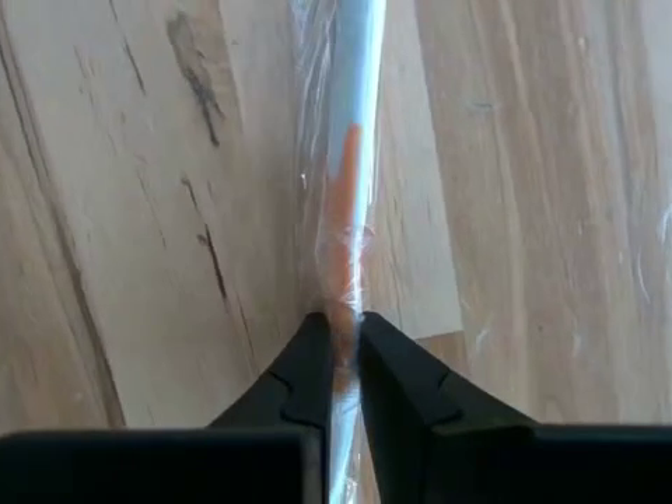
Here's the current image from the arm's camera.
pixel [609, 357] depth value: 11.3 cm
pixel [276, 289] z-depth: 10.2 cm
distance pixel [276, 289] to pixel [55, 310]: 4.9 cm
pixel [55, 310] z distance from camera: 9.7 cm
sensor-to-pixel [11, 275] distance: 9.5 cm
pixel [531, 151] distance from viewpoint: 10.4 cm
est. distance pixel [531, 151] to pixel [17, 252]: 11.5 cm
